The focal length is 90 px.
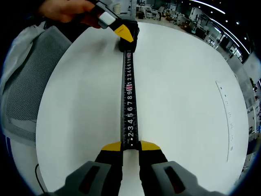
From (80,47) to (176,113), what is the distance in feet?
1.191

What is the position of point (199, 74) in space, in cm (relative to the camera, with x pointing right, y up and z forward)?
(21.7, 8.5, 20.6)

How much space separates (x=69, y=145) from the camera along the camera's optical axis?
11.6 cm

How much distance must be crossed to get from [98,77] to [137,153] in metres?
0.167

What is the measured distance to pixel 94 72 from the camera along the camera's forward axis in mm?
181

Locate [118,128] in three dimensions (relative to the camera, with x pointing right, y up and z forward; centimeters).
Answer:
(-2.4, -4.6, 13.7)

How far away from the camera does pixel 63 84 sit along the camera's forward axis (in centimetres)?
16.6

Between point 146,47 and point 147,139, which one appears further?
point 146,47

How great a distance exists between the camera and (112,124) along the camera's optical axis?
0.457 feet

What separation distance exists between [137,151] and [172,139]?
0.222 feet

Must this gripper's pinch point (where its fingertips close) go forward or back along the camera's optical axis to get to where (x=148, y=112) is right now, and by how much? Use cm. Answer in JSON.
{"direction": "forward", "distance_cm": 2.6}

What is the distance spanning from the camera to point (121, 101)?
14.6 centimetres

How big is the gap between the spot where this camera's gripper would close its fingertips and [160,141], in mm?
45

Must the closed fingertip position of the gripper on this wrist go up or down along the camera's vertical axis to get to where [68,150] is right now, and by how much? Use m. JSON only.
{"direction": "down", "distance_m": 0.032}

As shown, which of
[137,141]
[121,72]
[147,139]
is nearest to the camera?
[137,141]

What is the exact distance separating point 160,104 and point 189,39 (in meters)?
0.503

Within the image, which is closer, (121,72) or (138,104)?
(138,104)

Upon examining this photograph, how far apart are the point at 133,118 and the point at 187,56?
0.953ft

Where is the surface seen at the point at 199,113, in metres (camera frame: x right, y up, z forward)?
(0.155, -0.029, 0.155)

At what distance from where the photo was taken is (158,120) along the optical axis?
0.146 meters

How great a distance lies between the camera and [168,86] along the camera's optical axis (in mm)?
175

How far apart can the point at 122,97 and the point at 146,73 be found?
8.3cm

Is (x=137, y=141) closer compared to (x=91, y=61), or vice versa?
(x=137, y=141)

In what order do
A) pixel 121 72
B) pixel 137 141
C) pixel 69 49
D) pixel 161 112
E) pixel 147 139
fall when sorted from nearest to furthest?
pixel 137 141
pixel 147 139
pixel 161 112
pixel 121 72
pixel 69 49

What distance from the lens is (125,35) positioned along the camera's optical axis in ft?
0.489

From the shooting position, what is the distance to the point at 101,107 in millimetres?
149

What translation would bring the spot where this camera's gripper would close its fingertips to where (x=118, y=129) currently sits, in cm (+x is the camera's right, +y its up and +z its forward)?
(-2.8, 1.4, 1.1)
